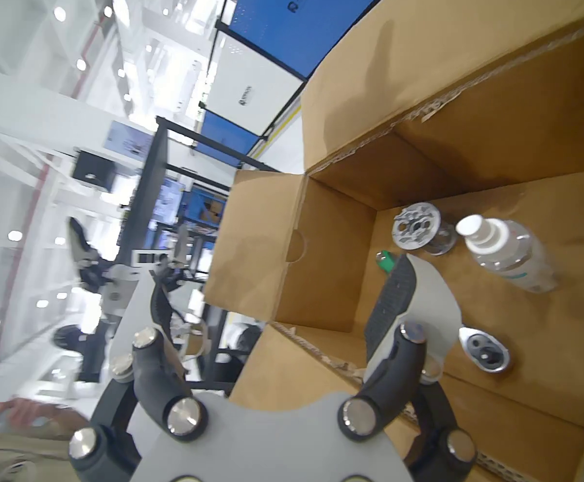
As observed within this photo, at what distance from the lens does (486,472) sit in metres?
0.102

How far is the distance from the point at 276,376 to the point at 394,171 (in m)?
0.282

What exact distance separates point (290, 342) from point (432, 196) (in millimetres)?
272

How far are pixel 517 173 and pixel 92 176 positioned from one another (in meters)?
4.016

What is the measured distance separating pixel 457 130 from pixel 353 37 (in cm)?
16.9

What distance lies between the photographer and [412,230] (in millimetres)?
293

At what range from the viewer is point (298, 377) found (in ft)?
0.751

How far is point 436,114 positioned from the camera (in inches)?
7.62

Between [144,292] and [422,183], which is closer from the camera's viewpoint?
[144,292]

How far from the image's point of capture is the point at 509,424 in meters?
0.153

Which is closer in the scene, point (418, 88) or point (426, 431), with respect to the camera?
point (426, 431)

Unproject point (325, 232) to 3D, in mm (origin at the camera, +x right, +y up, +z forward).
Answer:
(49, 7, 366)

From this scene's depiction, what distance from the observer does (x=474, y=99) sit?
0.555ft

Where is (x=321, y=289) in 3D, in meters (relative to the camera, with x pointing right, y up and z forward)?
(0.043, -0.079, 0.360)

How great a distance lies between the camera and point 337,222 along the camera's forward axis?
1.242ft

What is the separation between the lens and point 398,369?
6.8 centimetres

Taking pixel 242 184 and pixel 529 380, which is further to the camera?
pixel 242 184

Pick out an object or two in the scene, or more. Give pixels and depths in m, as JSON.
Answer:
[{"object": "bottle", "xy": [510, 255], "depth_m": 0.163}]
